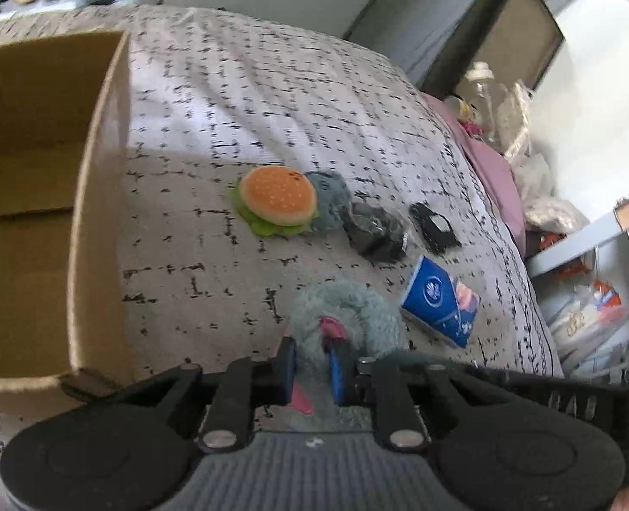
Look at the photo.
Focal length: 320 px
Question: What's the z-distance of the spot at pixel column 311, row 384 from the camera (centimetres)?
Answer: It's about 13.5 centimetres away.

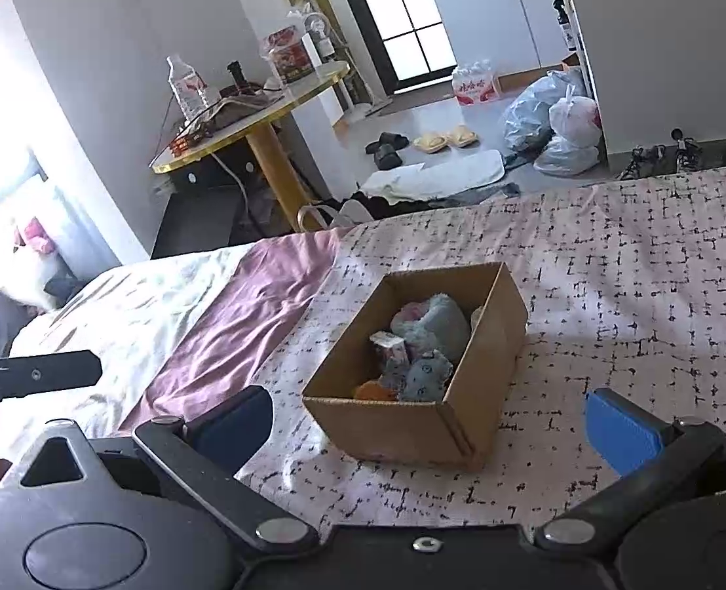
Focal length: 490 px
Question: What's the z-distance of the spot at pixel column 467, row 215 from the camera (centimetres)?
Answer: It's about 79.6 centimetres away.

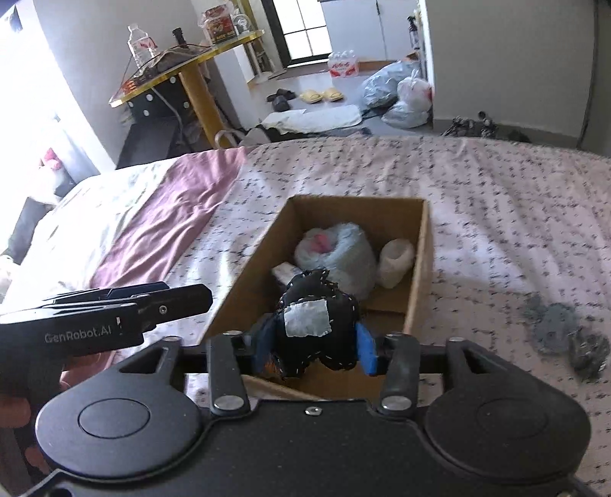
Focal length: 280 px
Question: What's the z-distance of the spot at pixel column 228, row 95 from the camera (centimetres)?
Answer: It's about 148.1 centimetres away.

